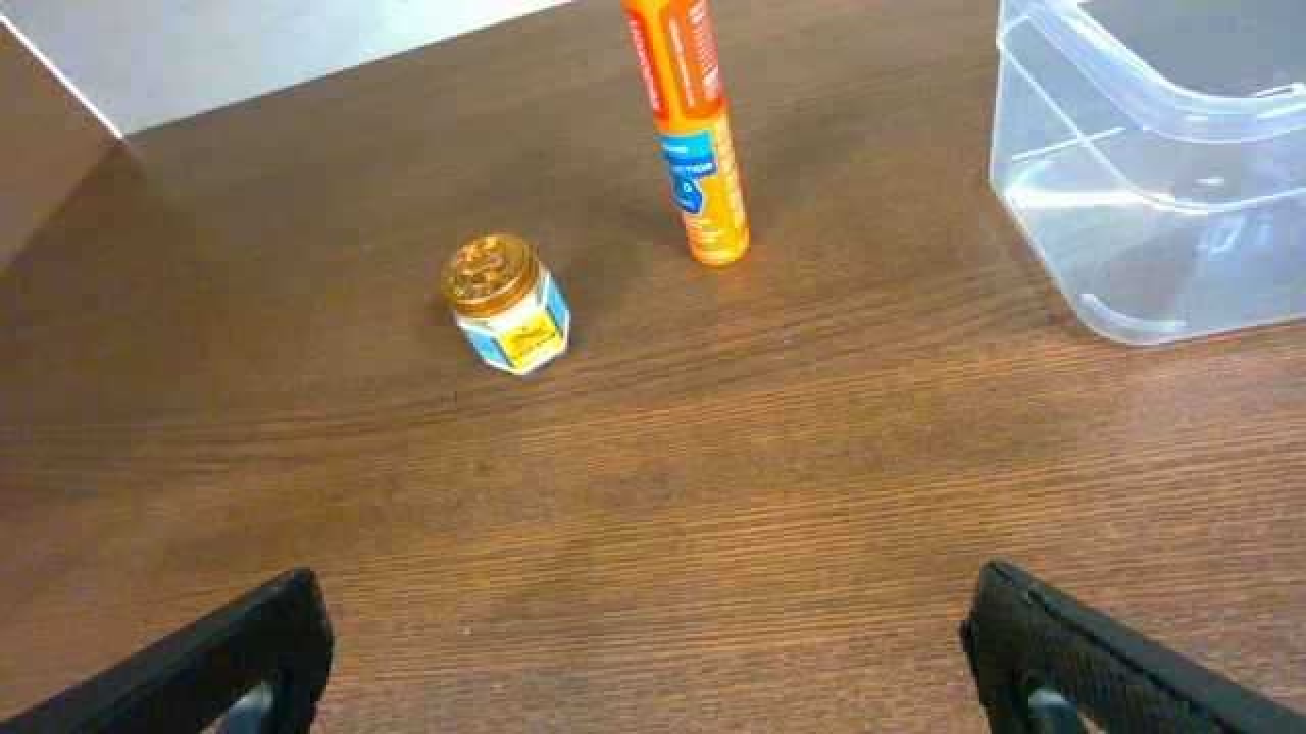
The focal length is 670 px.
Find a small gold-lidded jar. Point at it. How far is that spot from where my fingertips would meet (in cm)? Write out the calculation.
Where the fingertips would meet: pixel (649, 603), depth ≈ 9.5 cm
Small gold-lidded jar: pixel (500, 288), depth ≈ 26.1 cm
Ahead = object depth − fingertip depth = 26.1 − 9.5 = 16.6 cm
Right of the fingertips ≈ -6.0 cm
Down from the fingertips ≈ -6.5 cm
Distance = √(ahead² + right² + down²) = √(16.6² + (-6.0)² + (-6.5)²) = 18.8 cm
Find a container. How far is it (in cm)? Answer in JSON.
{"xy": [690, 74], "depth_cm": 23.5}
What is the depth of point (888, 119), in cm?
34.2
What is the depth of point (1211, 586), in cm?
18.0
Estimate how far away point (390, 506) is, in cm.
26.9
